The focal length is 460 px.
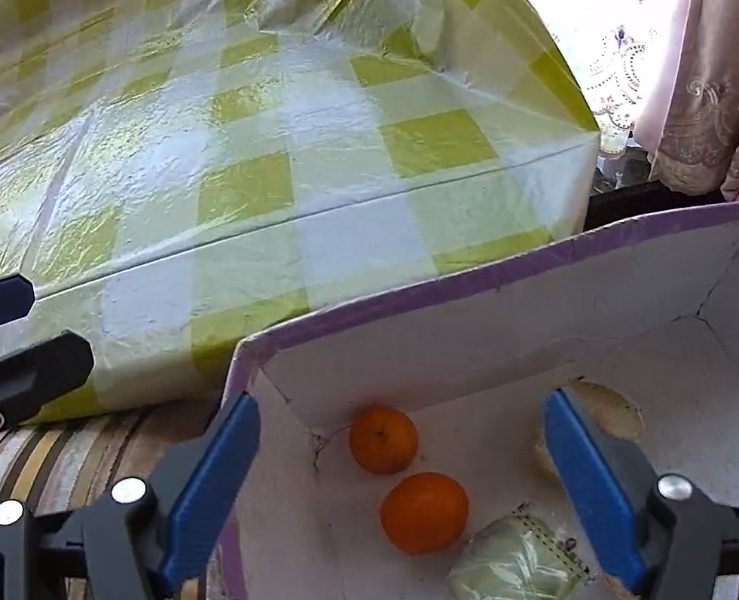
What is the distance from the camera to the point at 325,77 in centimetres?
32.0

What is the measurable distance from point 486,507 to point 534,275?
13.1 centimetres

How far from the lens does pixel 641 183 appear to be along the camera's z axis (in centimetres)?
101.1

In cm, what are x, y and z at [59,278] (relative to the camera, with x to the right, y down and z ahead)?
(-18.9, -1.1, 23.6)

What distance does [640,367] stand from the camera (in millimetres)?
264

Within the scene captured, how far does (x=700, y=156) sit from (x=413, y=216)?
101.8 centimetres

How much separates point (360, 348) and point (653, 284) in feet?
0.564

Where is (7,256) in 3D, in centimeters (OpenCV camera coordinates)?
(-26.6, -2.8, 26.1)

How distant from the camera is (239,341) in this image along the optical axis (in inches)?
7.59

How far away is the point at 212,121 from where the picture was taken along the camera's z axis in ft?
1.006

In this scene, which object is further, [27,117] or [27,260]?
[27,117]

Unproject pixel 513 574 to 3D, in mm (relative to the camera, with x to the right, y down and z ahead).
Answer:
(63, 127, 178)

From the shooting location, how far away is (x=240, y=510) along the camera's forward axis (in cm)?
15.3

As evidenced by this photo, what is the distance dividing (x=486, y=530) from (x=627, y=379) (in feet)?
0.453

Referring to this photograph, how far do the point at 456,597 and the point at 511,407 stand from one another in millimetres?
120

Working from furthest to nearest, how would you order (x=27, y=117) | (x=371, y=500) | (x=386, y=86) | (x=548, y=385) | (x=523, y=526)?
(x=27, y=117) > (x=386, y=86) > (x=548, y=385) > (x=371, y=500) > (x=523, y=526)

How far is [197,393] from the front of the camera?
0.203m

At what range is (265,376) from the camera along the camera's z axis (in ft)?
0.650

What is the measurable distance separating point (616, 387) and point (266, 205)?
0.776 feet

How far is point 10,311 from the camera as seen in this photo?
0.148 metres

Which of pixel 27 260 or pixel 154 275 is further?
pixel 27 260

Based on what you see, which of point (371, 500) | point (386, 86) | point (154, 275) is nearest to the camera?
point (154, 275)

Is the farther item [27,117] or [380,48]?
[27,117]
